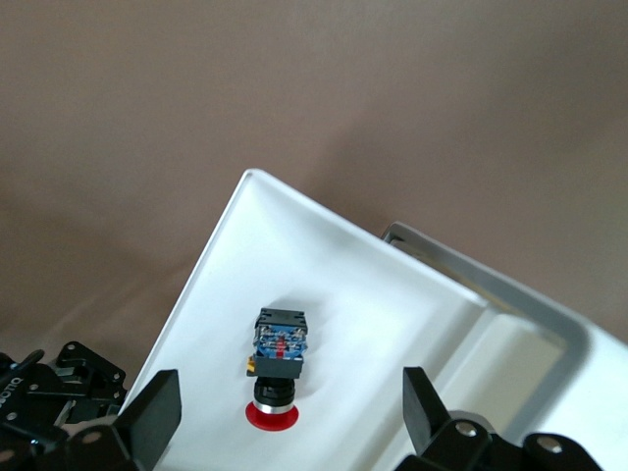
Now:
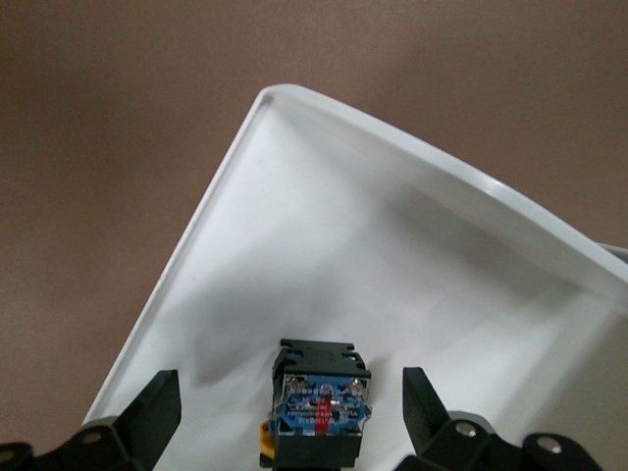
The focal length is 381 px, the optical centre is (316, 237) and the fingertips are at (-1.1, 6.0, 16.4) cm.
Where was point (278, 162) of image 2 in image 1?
[256, 212]
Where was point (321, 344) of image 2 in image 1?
[284, 311]
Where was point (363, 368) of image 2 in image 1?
[304, 323]
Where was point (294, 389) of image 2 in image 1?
[264, 333]
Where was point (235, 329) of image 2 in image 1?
[235, 303]
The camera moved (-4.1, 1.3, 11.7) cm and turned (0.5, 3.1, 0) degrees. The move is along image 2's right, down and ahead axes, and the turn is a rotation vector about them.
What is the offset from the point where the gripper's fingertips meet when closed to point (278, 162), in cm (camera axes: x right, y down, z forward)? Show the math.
In image 1: (256, 212)
Lens distortion: small
Corrected for the turn = (256, 212) rotated by (-0.5, -3.1, 0) degrees = (235, 215)
Shift in y = 215 - 162 = 53 px
Pixels from centre = 215 - 237 = -22 px
Depth = (focal length · move down - pixels from centre · move ahead) / shift = (381 · 1.3 - (-22) · 11.7) / 53 = (495.3 - (-257.4)) / 53 = 752.7 / 53 = 14.2 cm
Right of the camera = (x - centre x) · depth / focal length = (278 - 316) · 14.2 / 381 = -1.4 cm
Down from the camera = (y - centre y) · depth / focal length = (162 - 237) · 14.2 / 381 = -2.8 cm
From the fingertips = (right, down, depth) - fingertips = (-1.4, -2.8, 14.2) - (-1.1, 6.0, 16.4) = (-0.3, -8.8, -2.2) cm
Between the fingers? no
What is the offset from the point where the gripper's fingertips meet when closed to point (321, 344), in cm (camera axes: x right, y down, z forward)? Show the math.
In image 1: (284, 311)
Lens distortion: small
Corrected for the turn = (284, 311) rotated by (-0.5, -3.1, 0) degrees = (263, 315)
Shift in x = 263 - 321 = -58 px
Pixels from centre = 263 - 316 = -53 px
Depth = (focal length · move right - pixels from centre · move ahead) / shift = (381 · (-4.1) - (-53) · 11.7) / (-58) = (-1562.1 - (-620.1)) / (-58) = -942 / (-58) = 16.2 cm
Right of the camera = (x - centre x) · depth / focal length = (321 - 316) · 16.2 / 381 = 0.2 cm
Down from the camera = (y - centre y) · depth / focal length = (344 - 237) · 16.2 / 381 = 4.5 cm
From the fingertips = (right, down, depth) - fingertips = (0.2, 4.5, 16.2) - (-1.1, 6.0, 16.4) = (1.3, -1.5, -0.2) cm
Between the fingers? maybe
